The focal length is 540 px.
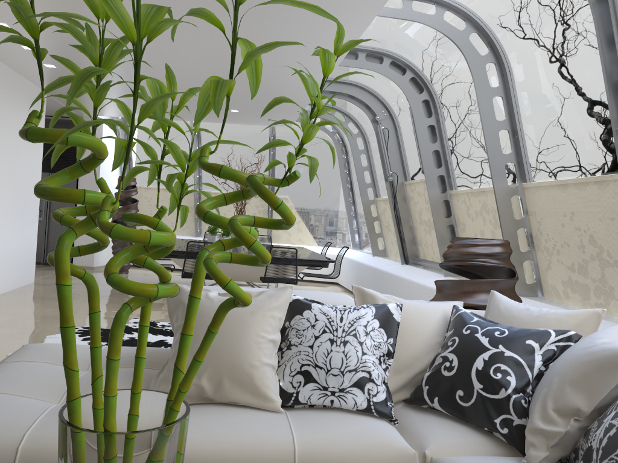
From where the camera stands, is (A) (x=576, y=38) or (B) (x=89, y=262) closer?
(A) (x=576, y=38)

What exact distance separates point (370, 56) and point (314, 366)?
473 centimetres

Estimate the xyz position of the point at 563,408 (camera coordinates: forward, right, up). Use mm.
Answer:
(1800, 855, -596)

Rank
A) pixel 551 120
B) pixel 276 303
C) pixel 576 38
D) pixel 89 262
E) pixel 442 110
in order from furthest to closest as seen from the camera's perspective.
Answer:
pixel 89 262
pixel 442 110
pixel 551 120
pixel 576 38
pixel 276 303

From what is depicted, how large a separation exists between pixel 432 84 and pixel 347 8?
228 centimetres

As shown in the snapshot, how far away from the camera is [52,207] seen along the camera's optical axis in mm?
10339

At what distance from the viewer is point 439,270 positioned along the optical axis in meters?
6.84

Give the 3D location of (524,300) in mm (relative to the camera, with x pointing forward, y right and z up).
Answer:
(4619, 1862, -596)

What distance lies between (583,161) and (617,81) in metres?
0.90

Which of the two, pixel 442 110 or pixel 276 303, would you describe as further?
pixel 442 110

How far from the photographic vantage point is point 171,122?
1.00 metres

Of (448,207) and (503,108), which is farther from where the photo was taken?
(448,207)

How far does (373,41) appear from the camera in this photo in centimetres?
579

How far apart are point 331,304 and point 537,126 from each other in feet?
8.81

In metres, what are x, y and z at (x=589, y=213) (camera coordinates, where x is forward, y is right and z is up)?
(3.92, 2.06, 0.13)

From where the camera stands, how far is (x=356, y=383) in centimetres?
221

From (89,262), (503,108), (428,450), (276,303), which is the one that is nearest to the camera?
(428,450)

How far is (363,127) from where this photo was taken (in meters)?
9.09

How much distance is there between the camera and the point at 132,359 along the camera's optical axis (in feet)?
9.03

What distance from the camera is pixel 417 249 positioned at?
7756 mm

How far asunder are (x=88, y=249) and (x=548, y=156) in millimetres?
4171

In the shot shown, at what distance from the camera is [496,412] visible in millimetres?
2070

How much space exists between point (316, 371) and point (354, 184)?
870 cm
